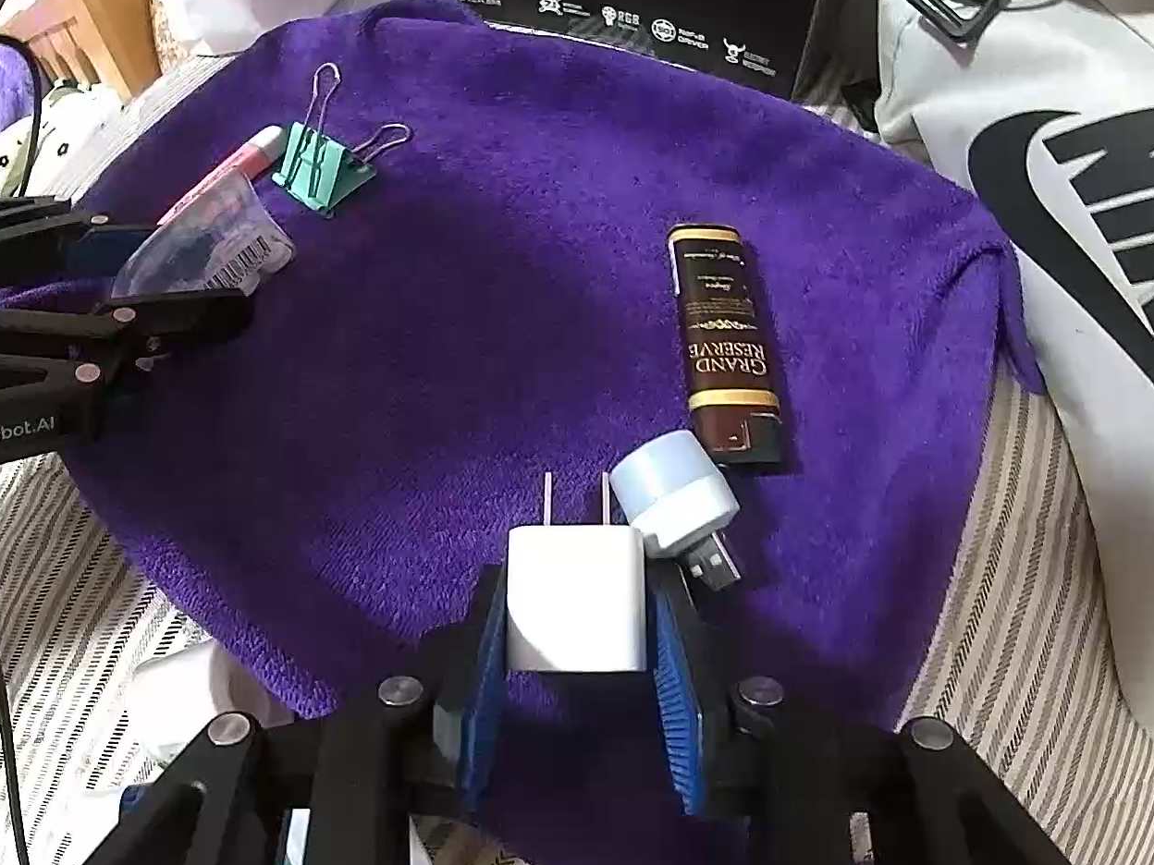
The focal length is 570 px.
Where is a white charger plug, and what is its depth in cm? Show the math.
Location: (575, 579)
Opposite edges: (507, 572), (643, 572)
Apparent size = 643 − 507 = 136 px
Real size ≈ 2.6 cm
Depth = focal length × real size ÷ apparent size = 570 × 2.6 ÷ 136 = 10.9 cm
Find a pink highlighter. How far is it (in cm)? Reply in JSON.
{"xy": [262, 150], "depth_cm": 19.1}
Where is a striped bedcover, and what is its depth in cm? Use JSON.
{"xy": [1027, 604], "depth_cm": 12.4}
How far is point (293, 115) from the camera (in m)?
0.210
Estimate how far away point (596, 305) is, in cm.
16.0
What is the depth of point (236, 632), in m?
0.093
